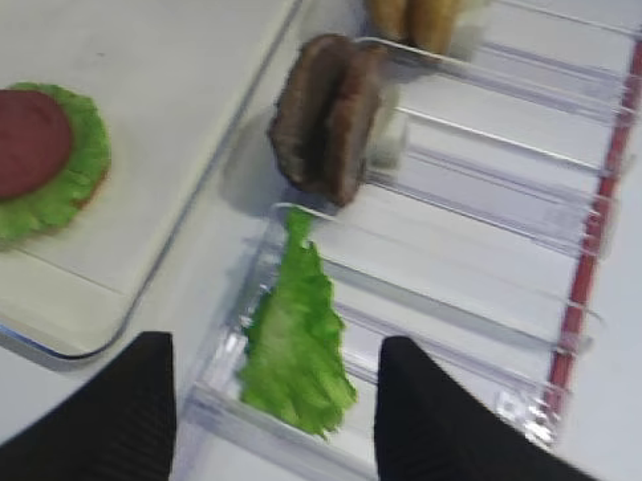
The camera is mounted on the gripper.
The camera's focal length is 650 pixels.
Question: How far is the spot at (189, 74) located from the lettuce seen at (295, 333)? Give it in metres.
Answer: 0.234 metres

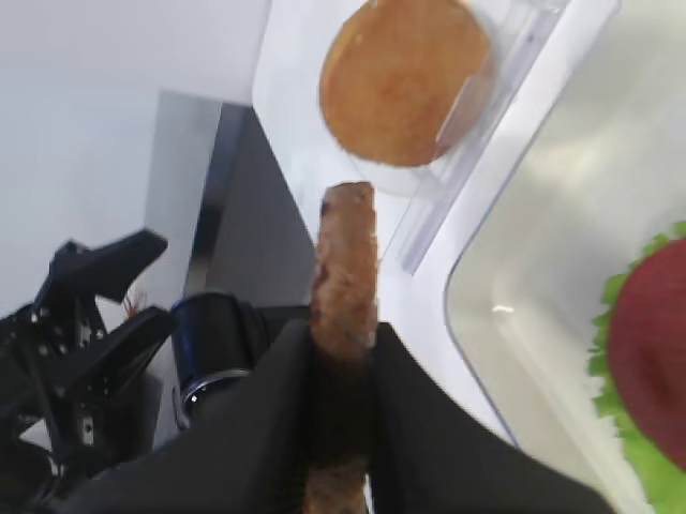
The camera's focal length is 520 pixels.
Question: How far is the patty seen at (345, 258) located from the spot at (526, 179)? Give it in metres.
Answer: 0.173 metres

